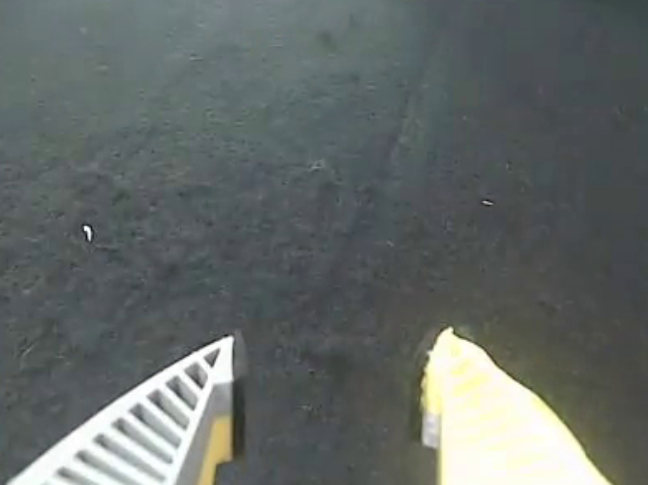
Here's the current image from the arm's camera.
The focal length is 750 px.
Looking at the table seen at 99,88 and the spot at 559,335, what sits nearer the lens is the spot at 559,335.
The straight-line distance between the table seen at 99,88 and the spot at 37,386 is 13 cm.
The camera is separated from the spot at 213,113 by 30 cm.
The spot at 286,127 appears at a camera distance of 29 cm.
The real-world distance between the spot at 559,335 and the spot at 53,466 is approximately 18 cm.
